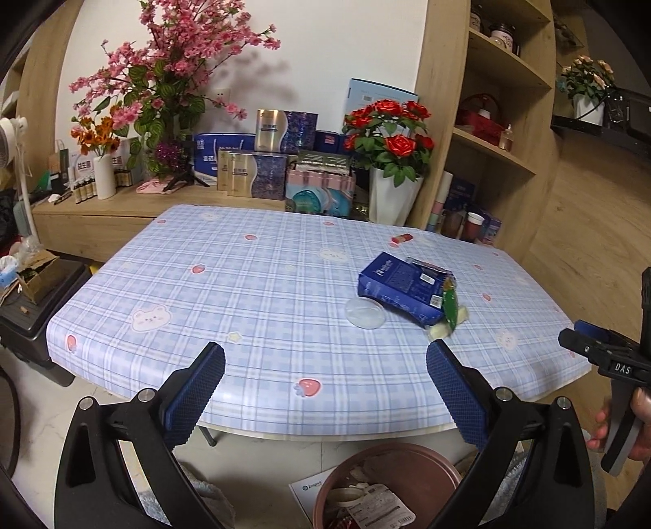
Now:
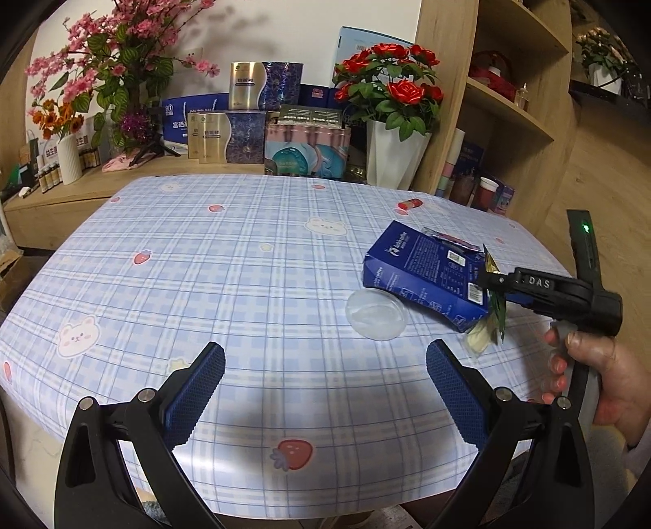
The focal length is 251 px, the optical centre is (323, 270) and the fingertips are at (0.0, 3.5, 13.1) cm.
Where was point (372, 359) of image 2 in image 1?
[360, 339]
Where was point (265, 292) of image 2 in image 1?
[292, 296]
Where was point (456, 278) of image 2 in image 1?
[423, 291]
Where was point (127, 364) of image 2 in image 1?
[196, 335]
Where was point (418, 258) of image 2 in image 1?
[396, 277]
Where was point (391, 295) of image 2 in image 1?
[376, 302]
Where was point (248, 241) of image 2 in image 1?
[278, 263]
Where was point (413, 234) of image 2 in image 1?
[396, 261]
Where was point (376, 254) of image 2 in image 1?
[367, 273]
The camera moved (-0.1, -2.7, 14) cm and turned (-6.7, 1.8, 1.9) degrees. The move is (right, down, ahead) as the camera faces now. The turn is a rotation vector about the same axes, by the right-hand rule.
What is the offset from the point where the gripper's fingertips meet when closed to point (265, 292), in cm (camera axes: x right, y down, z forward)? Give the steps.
Match in image 1: (292, 296)
Lens distortion: small
With the camera's turn undone = (292, 296) rotated by (6.7, -1.8, -1.9) degrees = (285, 268)
Disparity in y = 268 - 292 = -24 px
Pixels from centre = 268 - 270 = -2 px
Depth = (focal length × move down - pixels from centre × move ahead) / disparity = (251 × (-2.7) - (-2) × 14) / (-24) = (-677.7 - (-28)) / (-24) = -649.7 / (-24) = 27.1 cm
Right of the camera = (x - centre x) × depth / focal length = (265 - 323) × 27.1 / 251 = -6.3 cm
Down from the camera = (y - centre y) × depth / focal length = (292 - 270) × 27.1 / 251 = 2.4 cm
Offset = (right, down, depth) - fingertips = (-6.3, 2.4, 27.1) - (0.0, 3.5, 13.1) = (-6.3, -1.1, 14.0) cm
Between the fingers? no
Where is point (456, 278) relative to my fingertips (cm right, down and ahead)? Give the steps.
Match in image 1: (423, 291)
Lens distortion: too large to triangulate
Depth by eye ≈ 27.0 cm
Right of the camera ≈ 15.8 cm
Down from the camera ≈ 0.9 cm
Offset = (right, down, depth) - fingertips = (15.8, 0.9, 27.0) - (0.0, 3.5, 13.1) = (15.8, -2.6, 13.9) cm
Between the fingers? no
